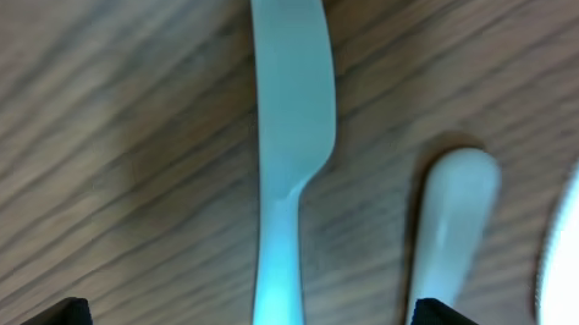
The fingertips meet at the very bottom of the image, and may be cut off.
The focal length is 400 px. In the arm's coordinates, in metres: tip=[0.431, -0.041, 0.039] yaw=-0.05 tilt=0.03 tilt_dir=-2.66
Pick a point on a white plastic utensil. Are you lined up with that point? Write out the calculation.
White plastic utensil: pixel (294, 75)
Spot straight below the gripper: (248, 218)
Gap right in the picture ≈ 0.013 m
Gap up in the picture ≈ 0.050 m
Picture right, in the arm's axes = (cos(yaw), sin(yaw)) = (cos(-0.05), sin(-0.05)) = (0.999, -0.050)
Picture up, in the arm's axes = (-sin(yaw), cos(yaw)) = (0.050, 0.999)
Move = gap right · picture right + gap up · picture up = 0.013 · (0.999, -0.050) + 0.050 · (0.050, 0.999) = (0.015, 0.049) m
Goal = tip + move = (0.431, -0.041) + (0.015, 0.049) = (0.446, 0.008) m
Distance to move = √(0.015² + 0.049²) = 0.051 m
Lined up (within 0.02 m)? 0.051 ≥ 0.02, so no
